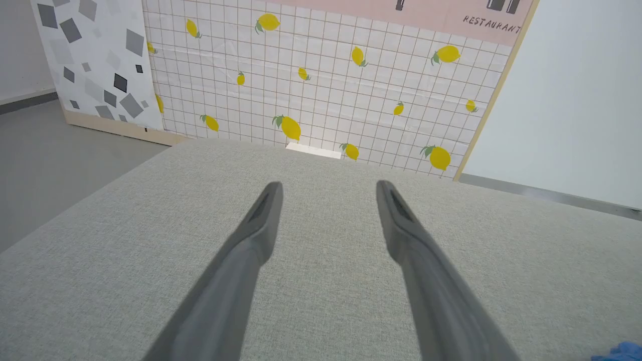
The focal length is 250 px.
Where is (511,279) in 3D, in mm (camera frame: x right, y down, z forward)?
(204, 116, 251)

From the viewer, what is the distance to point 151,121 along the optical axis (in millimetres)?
1036

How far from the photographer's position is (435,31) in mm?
729

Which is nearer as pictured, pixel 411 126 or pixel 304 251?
pixel 304 251

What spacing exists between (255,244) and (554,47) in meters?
1.209

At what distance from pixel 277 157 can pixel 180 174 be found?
15.2 cm

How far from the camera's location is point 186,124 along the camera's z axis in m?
1.019

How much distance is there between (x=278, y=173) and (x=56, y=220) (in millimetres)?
266

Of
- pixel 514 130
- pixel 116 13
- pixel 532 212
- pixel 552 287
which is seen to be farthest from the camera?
pixel 514 130

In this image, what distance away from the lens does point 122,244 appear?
0.237 m

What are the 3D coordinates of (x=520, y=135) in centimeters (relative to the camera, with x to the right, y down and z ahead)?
(82.3, -14.4, 97.9)

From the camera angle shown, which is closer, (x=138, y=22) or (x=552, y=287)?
(x=552, y=287)

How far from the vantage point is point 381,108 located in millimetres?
862

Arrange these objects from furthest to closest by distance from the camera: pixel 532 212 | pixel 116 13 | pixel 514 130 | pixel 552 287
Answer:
1. pixel 514 130
2. pixel 116 13
3. pixel 532 212
4. pixel 552 287

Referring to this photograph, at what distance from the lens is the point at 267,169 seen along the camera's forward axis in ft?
1.264

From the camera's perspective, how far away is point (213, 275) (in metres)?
0.066

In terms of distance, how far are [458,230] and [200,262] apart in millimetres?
301

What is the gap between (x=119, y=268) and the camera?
0.215 meters

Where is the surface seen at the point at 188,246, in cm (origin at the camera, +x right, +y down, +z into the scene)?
(-13.1, 7.6, 24.2)

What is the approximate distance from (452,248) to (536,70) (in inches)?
38.46

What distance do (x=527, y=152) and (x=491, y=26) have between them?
0.596 metres

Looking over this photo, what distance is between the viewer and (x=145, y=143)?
1082 millimetres
